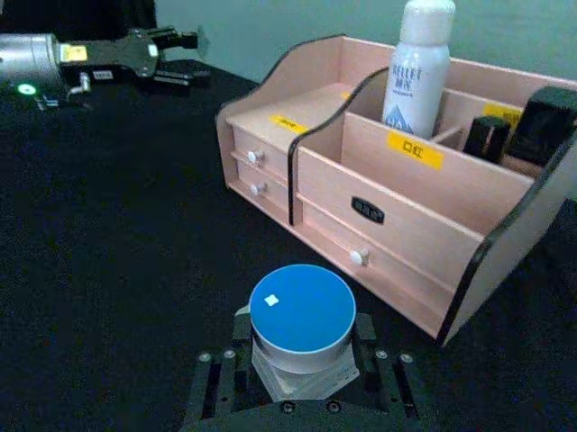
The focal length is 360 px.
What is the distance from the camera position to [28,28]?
77.3 centimetres

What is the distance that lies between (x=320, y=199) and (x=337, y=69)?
0.723 feet

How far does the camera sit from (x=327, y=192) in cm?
28.9

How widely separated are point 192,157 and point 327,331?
1.231 ft

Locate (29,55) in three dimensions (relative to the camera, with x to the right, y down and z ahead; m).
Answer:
(-0.249, -0.157, 0.342)

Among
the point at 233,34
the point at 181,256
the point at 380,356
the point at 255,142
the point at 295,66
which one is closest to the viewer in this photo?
the point at 380,356

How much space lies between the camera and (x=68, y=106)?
404mm

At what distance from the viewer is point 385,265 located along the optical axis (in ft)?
0.91

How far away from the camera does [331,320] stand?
0.15 meters

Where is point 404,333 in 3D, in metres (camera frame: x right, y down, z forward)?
(0.086, 0.085, 0.256)

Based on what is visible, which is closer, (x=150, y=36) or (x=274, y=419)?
(x=274, y=419)

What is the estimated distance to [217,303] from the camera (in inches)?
11.09

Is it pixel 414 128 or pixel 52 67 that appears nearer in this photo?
pixel 414 128

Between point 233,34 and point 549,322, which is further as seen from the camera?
point 233,34

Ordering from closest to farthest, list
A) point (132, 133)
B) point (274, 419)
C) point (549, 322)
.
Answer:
point (274, 419)
point (549, 322)
point (132, 133)

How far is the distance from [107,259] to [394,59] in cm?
30.0

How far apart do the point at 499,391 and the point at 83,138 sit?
0.58m

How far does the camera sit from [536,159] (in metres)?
0.23

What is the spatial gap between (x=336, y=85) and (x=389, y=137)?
182 mm

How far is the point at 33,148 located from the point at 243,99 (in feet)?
1.13

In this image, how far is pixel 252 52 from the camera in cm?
70.1

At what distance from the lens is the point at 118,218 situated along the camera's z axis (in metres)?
0.37

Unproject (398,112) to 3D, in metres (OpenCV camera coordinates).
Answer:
(0.091, -0.085, 0.288)
